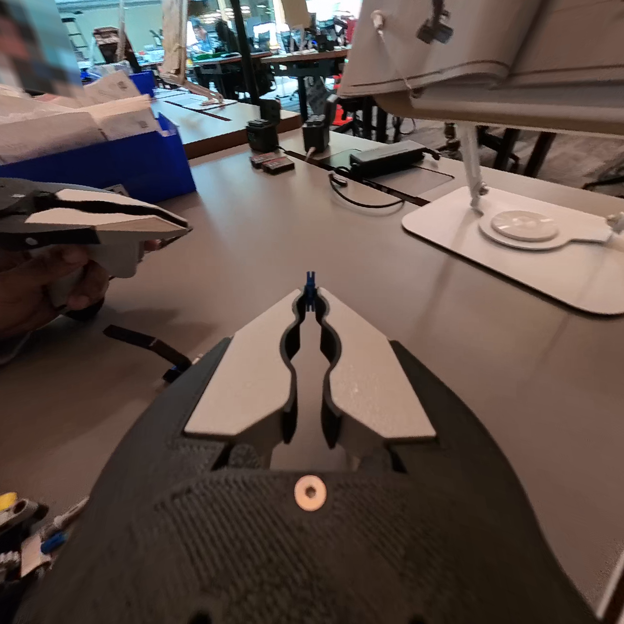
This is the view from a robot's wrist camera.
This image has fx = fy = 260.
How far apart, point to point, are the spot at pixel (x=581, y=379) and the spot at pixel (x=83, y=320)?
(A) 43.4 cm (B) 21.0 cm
(A)
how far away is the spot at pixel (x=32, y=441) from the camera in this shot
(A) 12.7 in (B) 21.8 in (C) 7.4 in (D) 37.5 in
(C)
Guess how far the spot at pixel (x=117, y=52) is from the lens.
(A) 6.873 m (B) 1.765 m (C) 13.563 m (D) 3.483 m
(B)
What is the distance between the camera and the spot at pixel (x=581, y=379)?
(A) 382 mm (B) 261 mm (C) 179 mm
(C)
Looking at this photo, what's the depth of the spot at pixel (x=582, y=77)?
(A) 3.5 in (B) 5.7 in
(B)
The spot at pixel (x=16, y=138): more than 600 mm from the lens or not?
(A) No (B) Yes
(A)
